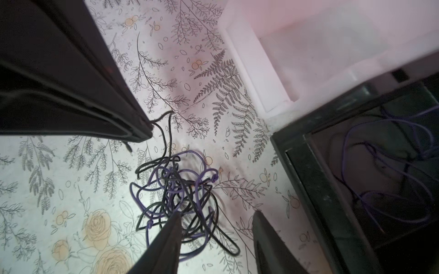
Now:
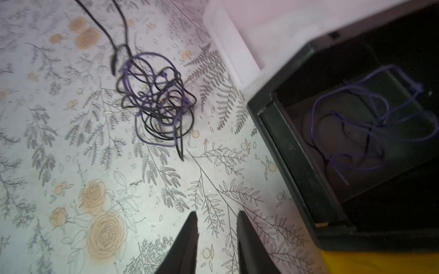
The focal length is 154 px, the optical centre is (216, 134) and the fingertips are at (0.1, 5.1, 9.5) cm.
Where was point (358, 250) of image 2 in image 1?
out of view
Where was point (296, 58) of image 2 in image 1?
[345, 100]
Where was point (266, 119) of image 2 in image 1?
[294, 157]
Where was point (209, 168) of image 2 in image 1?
[224, 202]
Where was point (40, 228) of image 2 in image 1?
[42, 262]
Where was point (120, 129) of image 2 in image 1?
[124, 151]
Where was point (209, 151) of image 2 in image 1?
[224, 182]
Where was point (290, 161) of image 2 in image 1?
[323, 211]
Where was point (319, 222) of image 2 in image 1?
out of view
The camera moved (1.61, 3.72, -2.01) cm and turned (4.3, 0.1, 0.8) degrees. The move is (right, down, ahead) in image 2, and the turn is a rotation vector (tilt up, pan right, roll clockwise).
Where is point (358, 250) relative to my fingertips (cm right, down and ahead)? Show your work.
In image 1: out of view, so can't triangulate
Depth ≈ 9.0 cm
Right of the camera ≈ 8.4 cm
Down from the camera ≈ 6.4 cm
From the fingertips = (right, down, depth) − fingertips = (8.4, 6.4, 9.0) − (0.1, 5.1, 9.5) = (8.3, 1.3, -0.5) cm
If I closed now, would that point be between the fingertips? no
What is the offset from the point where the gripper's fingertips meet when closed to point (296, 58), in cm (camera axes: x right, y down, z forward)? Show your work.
In image 1: (345, 100)
Lens distortion: small
With the camera's turn undone = (345, 100) rotated by (-4.3, -0.1, -0.8) degrees = (342, 110)
Shift in y = 110 − 58 = 52 px
Pixels from centre = 110 − 134 = -24 px
Depth = (focal length × move down − pixels from centre × move ahead) / shift = (154 × 3.72 − (-24) × (-2.01)) / 52 = (572.88 − 48.24) / 52 = 524.64 / 52 = 10.1 cm
Right of the camera ≈ 5.2 cm
Down from the camera ≈ -4.7 cm
From the fingertips = (right, down, depth) − fingertips = (5.2, -4.7, 10.1) − (0.1, 5.1, 9.5) = (5.1, -9.8, 0.6) cm
If I closed now, would that point be between the fingertips? no
